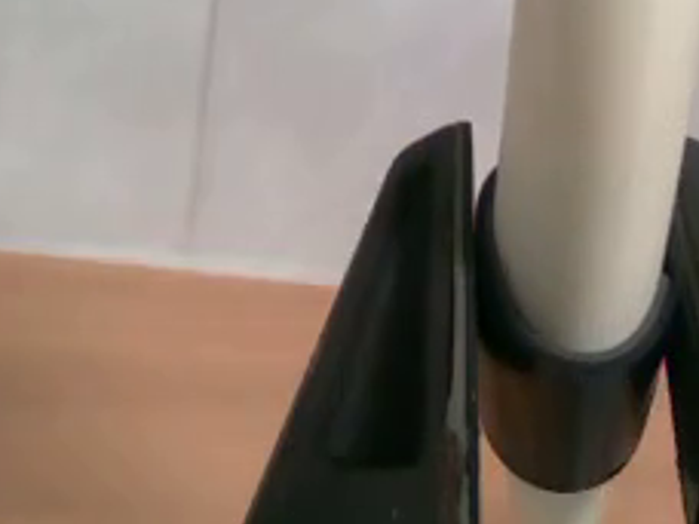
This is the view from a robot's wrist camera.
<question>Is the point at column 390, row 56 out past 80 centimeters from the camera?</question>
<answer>no</answer>
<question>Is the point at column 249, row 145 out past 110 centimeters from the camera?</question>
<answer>no</answer>
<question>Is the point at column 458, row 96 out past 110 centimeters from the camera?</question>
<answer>no</answer>
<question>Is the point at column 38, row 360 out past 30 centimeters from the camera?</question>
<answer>yes</answer>
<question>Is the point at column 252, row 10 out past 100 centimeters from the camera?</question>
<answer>no</answer>
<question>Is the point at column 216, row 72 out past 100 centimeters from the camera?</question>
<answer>no</answer>
